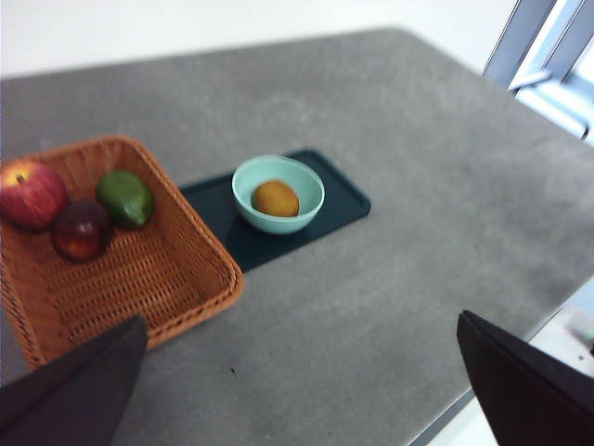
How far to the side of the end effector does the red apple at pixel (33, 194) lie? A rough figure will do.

Maybe 285mm to the left.

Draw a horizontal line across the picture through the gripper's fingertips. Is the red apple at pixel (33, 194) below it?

No.

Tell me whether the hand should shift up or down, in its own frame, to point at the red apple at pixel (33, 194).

It's down in the gripper's frame.

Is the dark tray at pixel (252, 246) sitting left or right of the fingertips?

From what I can see, left.

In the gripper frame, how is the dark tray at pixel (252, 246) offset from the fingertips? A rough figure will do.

Shift 67mm to the left, 146mm down and 391mm forward.

